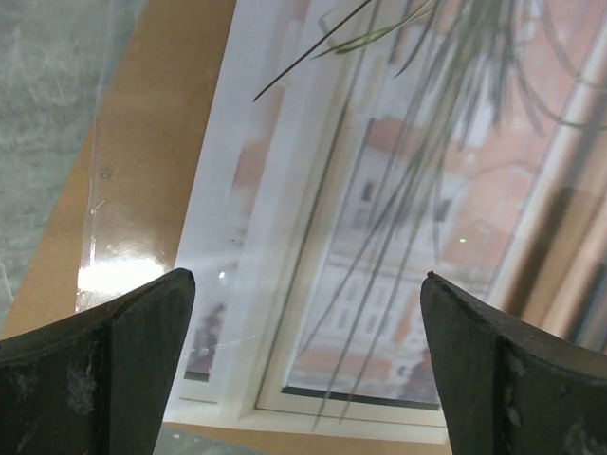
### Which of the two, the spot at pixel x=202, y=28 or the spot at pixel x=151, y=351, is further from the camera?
The spot at pixel x=202, y=28

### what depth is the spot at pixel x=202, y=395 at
213 mm

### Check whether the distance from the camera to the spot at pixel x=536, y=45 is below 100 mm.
No

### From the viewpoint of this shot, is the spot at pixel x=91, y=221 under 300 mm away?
Yes

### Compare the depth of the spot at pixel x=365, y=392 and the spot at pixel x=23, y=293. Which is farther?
The spot at pixel x=365, y=392

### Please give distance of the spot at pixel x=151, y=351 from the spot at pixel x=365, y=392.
153 mm

